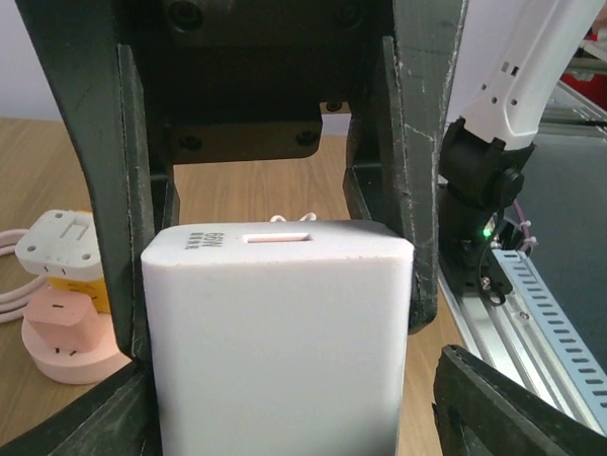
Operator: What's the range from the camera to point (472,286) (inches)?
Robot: roughly 17.4 inches
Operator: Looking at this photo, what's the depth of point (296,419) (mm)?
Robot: roughly 75 millimetres
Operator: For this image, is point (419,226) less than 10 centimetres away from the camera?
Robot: yes
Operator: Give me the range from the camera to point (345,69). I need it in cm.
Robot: roughly 11.6 centimetres
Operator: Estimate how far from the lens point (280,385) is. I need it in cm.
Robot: roughly 7.3 centimetres
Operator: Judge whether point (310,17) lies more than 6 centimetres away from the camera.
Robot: yes
